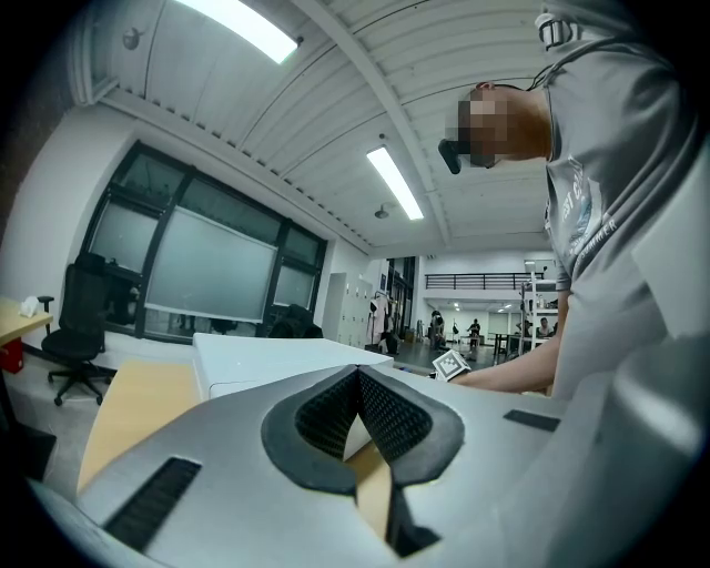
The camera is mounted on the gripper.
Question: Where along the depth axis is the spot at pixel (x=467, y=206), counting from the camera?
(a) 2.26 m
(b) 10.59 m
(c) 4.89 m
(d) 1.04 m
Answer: (a) 2.26 m

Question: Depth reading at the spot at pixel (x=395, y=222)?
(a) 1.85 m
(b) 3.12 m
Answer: (b) 3.12 m

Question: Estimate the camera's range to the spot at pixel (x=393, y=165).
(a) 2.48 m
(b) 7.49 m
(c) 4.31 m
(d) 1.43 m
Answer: (d) 1.43 m

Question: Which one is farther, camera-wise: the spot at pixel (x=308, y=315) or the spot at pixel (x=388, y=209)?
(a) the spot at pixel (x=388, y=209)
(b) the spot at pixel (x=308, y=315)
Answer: (a) the spot at pixel (x=388, y=209)

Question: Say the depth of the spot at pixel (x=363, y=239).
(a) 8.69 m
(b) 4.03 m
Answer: (b) 4.03 m

